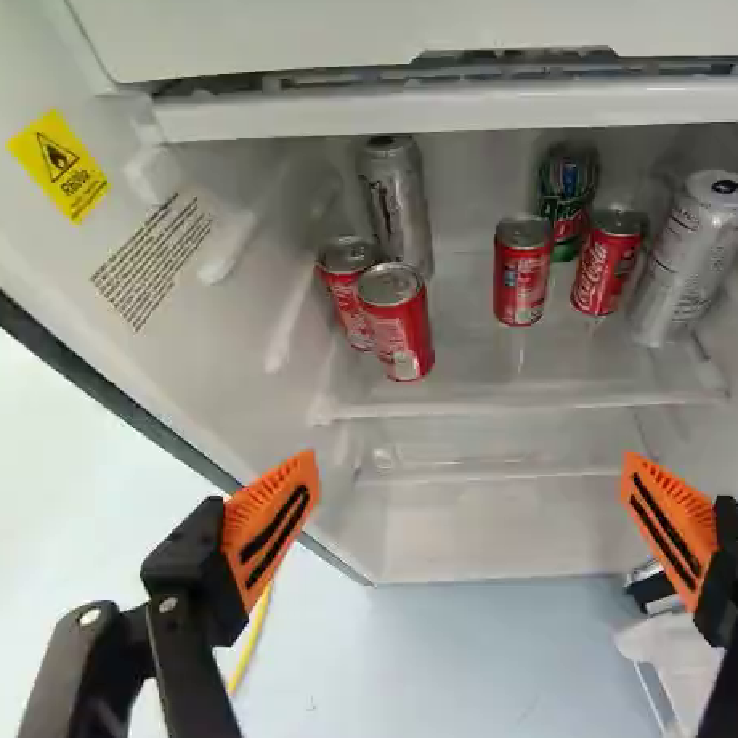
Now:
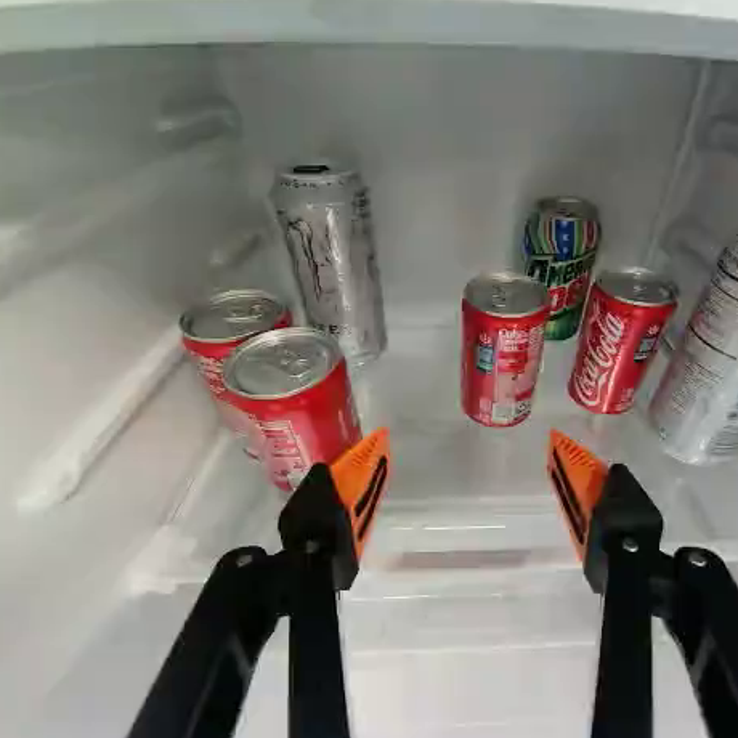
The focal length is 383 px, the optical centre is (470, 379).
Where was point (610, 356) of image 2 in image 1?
[598, 274]
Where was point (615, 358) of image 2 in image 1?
[601, 275]
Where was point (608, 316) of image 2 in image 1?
[596, 244]
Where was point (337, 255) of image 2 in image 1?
[402, 206]
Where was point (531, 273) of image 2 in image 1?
[544, 209]
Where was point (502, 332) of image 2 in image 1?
[522, 260]
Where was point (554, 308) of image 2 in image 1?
[560, 237]
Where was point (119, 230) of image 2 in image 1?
[279, 203]
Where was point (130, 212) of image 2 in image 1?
[281, 189]
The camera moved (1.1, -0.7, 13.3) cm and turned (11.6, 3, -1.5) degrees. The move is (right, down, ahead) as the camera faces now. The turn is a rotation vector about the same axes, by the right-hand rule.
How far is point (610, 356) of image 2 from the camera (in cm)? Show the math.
In image 1: (598, 274)
Lens distortion: small
Without the rotation = (598, 274) rotated by (-11.6, -3, 1.5) degrees = (574, 358)
Disparity in x = 574 − 610 = -36 px
Pixels from centre = 574 − 470 = 104 px
Depth = (focal length × move right − pixels from centre × move ahead) ÷ disparity = (383 × 1.1 − 104 × 13.3) ÷ (-36) = (421.3 − 1383.2) ÷ (-36) = -961.9 ÷ (-36) = 26.7 cm
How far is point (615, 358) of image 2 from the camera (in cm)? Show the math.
In image 1: (601, 275)
Lens distortion: small
Without the rotation = (601, 275) rotated by (-11.6, -3, 1.5) degrees = (577, 359)
Disparity in x = 577 − 615 = -38 px
Pixels from centre = 577 − 470 = 107 px
Depth = (focal length × move right − pixels from centre × move ahead) ÷ disparity = (383 × 1.1 − 107 × 13.3) ÷ (-38) = (421.3 − 1423.1) ÷ (-38) = -1001.8 ÷ (-38) = 26.4 cm
